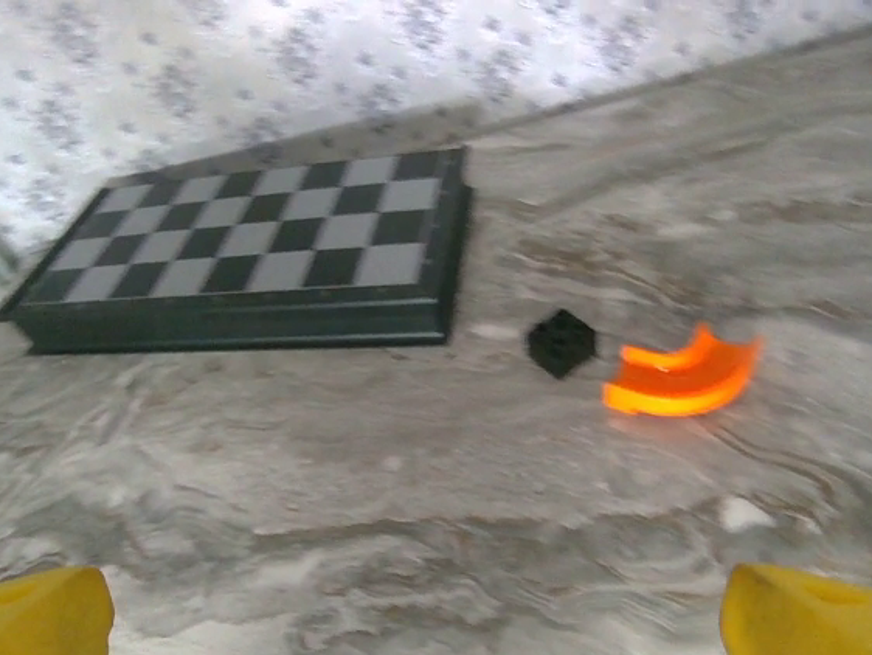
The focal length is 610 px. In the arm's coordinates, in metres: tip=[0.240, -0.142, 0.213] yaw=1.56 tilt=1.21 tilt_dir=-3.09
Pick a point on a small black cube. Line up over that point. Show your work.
Small black cube: at (560, 343)
Going straight down, the gripper lands: below the picture
Error right in the picture ≈ 0.059 m
Error up in the picture ≈ 0.223 m
Picture right, in the arm's axes = (cos(yaw), sin(yaw)) = (cos(1.56), sin(1.56)) = (0.011, 1.000)
Picture up, in the arm's axes = (-sin(yaw), cos(yaw)) = (-1.000, 0.011)
Move = error right × picture right + error up × picture up = 0.059 × (0.011, 1.000) + 0.223 × (-1.000, 0.011) = (-0.222, 0.061) m
Goal = tip + move = (0.240, -0.142) + (-0.222, 0.061) = (0.018, -0.081) m
Length of the move = √((-0.222)² + 0.061²) = 0.230 m
Lined up already (within 0.02 m)? 0.230 ≥ 0.02, so no
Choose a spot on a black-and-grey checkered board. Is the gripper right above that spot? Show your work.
Black-and-grey checkered board: at (258, 247)
Going straight down, the gripper lands: below the picture
Error right in the picture ≈ -0.143 m
Error up in the picture ≈ 0.340 m
Picture right, in the arm's axes = (cos(yaw), sin(yaw)) = (cos(1.56), sin(1.56)) = (0.011, 1.000)
Picture up, in the arm's axes = (-sin(yaw), cos(yaw)) = (-1.000, 0.011)
Move = error right × picture right + error up × picture up = -0.143 × (0.011, 1.000) + 0.340 × (-1.000, 0.011) = (-0.342, -0.139) m
Goal = tip + move = (0.240, -0.142) + (-0.342, -0.139) = (-0.102, -0.281) m
Length of the move = √((-0.342)² + (-0.139)²) = 0.369 m
Lined up (within 0.02 m)? 0.369 ≥ 0.02, so no
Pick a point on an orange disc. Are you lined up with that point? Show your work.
Orange disc: at (680, 379)
Going straight down, the gripper lands: below the picture
Error right in the picture ≈ 0.115 m
Error up in the picture ≈ 0.184 m
Picture right, in the arm's axes = (cos(yaw), sin(yaw)) = (cos(1.56), sin(1.56)) = (0.011, 1.000)
Picture up, in the arm's axes = (-sin(yaw), cos(yaw)) = (-1.000, 0.011)
Move = error right × picture right + error up × picture up = 0.115 × (0.011, 1.000) + 0.184 × (-1.000, 0.011) = (-0.183, 0.117) m
Goal = tip + move = (0.240, -0.142) + (-0.183, 0.117) = (0.057, -0.025) m
Length of the move = √((-0.183)² + 0.117²) = 0.217 m
Lined up (within 0.02 m)? 0.217 ≥ 0.02, so no
